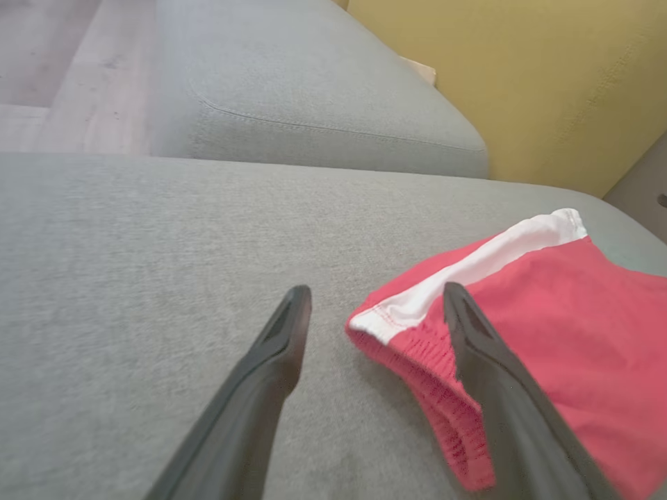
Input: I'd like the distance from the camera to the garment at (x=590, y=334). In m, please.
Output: 0.171
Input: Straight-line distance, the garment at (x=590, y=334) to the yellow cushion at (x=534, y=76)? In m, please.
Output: 0.625
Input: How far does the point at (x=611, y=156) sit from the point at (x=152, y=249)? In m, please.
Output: 0.804
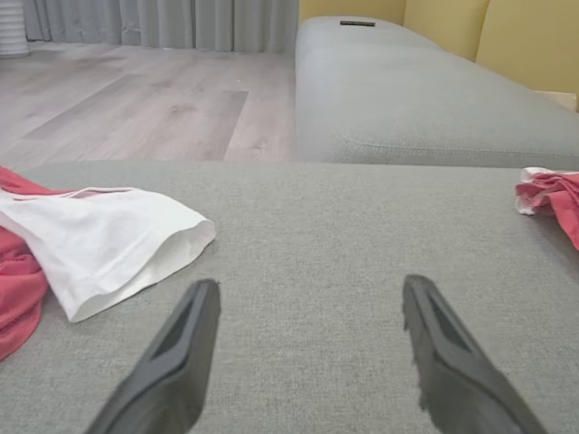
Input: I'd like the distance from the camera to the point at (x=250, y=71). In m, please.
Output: 3.063
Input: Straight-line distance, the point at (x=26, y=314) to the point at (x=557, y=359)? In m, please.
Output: 0.306
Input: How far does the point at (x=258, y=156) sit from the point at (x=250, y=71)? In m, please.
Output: 1.592
